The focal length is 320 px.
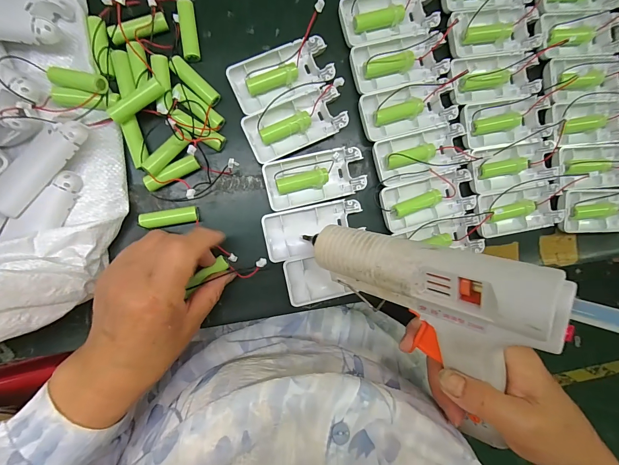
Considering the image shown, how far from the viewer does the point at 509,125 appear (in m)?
0.317

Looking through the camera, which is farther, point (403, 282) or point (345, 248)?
point (345, 248)

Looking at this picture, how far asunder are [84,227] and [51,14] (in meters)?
0.176

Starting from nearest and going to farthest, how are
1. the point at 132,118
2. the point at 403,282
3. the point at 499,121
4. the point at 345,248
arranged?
the point at 403,282
the point at 345,248
the point at 132,118
the point at 499,121

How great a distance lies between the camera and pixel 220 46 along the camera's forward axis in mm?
297

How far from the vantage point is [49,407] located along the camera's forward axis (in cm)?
22.0

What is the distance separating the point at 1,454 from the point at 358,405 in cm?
24.0

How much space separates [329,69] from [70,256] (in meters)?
0.277

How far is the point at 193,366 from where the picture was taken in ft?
1.016

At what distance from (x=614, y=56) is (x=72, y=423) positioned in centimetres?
57.2

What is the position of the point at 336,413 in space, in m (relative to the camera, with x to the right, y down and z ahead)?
(0.019, 0.127, 0.222)

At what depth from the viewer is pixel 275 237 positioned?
30.6 centimetres

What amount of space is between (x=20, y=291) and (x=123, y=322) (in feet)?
0.257

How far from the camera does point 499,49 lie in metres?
0.313

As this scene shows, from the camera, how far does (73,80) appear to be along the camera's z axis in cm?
27.5

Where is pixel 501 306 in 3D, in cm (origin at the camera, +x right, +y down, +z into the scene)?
(10.7, 4.1, 17.6)

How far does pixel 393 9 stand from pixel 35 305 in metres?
0.390

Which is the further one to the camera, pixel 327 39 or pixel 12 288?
pixel 327 39

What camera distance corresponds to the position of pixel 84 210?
26.9 cm

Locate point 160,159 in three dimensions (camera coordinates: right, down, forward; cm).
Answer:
(-13.0, -6.3, 27.5)

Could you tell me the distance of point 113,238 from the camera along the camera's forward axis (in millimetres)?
281

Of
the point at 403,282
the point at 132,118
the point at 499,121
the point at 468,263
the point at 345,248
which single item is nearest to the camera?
the point at 468,263

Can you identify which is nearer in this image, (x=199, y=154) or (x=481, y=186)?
(x=199, y=154)
